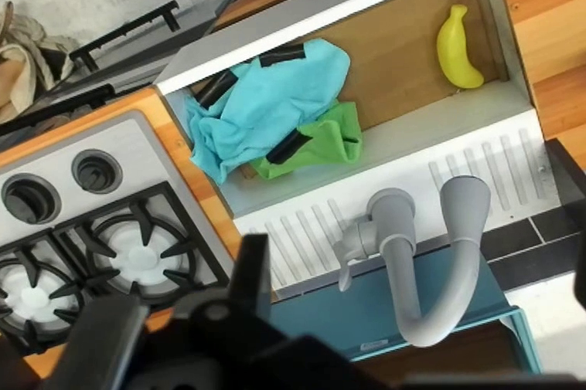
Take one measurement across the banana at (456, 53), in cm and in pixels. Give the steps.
Actual span ≈ 7.5 cm
Opposite edges: (448, 16), (465, 88)
Apparent span = sqrt((465 - 448)^2 + (88 - 16)^2) = 74 px
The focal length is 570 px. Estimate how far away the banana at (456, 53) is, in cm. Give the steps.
Distance from the camera = focal length * actual span / apparent span = 570 * 7.5 / 74 = 57.8 cm
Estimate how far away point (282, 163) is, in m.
0.590
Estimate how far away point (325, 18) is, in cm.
51.4
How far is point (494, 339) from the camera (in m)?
0.538
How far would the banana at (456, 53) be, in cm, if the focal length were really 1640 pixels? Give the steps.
Distance from the camera = focal length * actual span / apparent span = 1640 * 7.5 / 74 = 166.2 cm
